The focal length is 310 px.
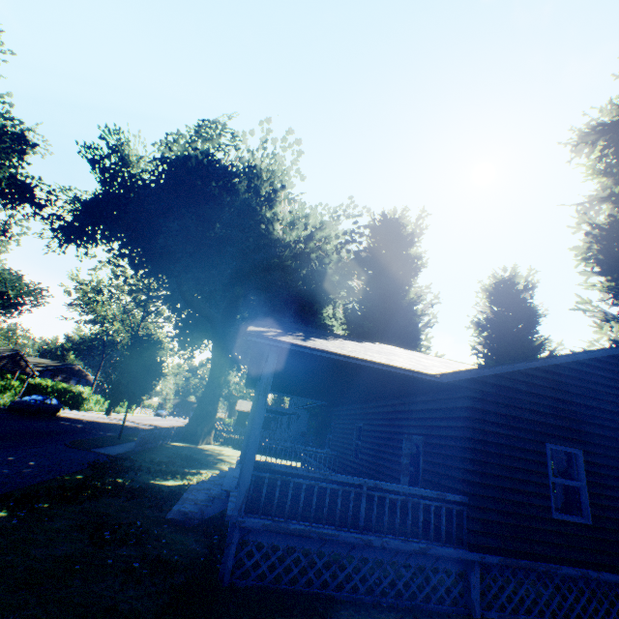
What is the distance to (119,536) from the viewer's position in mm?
6715

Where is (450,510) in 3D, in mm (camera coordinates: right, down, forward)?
(3337, 4759, 7340)

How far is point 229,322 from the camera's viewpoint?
29.3 metres

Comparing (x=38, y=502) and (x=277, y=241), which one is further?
(x=277, y=241)

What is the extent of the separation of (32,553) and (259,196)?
26730mm

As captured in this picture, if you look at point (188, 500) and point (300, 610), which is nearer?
point (300, 610)

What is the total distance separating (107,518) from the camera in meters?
7.53

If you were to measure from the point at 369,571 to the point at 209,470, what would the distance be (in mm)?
11519

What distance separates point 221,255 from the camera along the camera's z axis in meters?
23.2

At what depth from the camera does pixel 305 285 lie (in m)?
26.1

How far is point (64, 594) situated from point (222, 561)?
236 centimetres

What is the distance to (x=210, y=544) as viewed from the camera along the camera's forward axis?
22.9ft

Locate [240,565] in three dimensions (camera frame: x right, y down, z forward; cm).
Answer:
(-144, 532, 643)

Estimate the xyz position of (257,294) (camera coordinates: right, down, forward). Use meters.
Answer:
(-5.03, -1.46, 30.06)

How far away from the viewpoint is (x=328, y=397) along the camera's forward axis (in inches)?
600

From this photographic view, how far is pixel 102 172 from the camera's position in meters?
26.8

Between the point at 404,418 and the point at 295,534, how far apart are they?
18.5 feet

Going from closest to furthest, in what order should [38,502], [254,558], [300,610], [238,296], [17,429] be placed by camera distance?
[300,610] < [254,558] < [38,502] < [17,429] < [238,296]

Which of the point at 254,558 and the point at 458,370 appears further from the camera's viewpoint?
the point at 458,370

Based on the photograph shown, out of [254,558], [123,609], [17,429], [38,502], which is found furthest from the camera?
[17,429]

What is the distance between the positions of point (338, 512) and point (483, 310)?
2370 centimetres

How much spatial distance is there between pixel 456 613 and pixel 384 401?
6.64m

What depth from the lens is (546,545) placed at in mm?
6824
